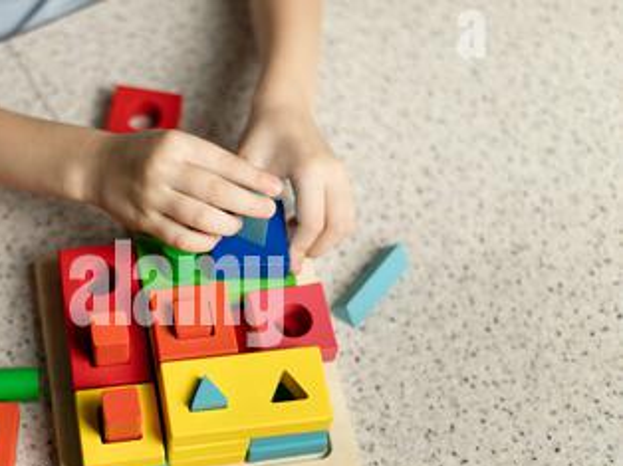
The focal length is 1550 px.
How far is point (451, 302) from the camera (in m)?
0.832
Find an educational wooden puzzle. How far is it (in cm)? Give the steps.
Location: (191, 395)
Opposite edges: (48, 371), (350, 423)
Apparent size = √((350 − 48)² + (423 − 371)²) = 306 px
Real size ≈ 15.2 cm
Depth = focal length × real size / apparent size = 1550 × 15.2 / 306 = 77.0 cm
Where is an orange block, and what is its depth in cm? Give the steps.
Location: (193, 332)
Opposite edges: (153, 324), (235, 320)
Apparent size = √((235 − 153)² + (324 − 320)²) = 82 px
Real size ≈ 4.1 cm
Depth = focal length × real size / apparent size = 1550 × 4.1 / 82 = 77.5 cm
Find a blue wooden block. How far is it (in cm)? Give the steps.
Location: (372, 284)
Opposite edges: (344, 320), (403, 248)
Apparent size = √((403 − 344)² + (320 − 248)²) = 93 px
Real size ≈ 4.9 cm
Depth = focal length × real size / apparent size = 1550 × 4.9 / 93 = 81.7 cm
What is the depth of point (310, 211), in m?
0.816
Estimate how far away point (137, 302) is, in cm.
79.3
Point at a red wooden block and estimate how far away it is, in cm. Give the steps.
Location: (96, 296)
Opposite edges: (94, 246), (110, 385)
Apparent size = √((110 − 94)² + (385 − 246)²) = 140 px
Real size ≈ 7.2 cm
Depth = focal length × real size / apparent size = 1550 × 7.2 / 140 = 79.7 cm
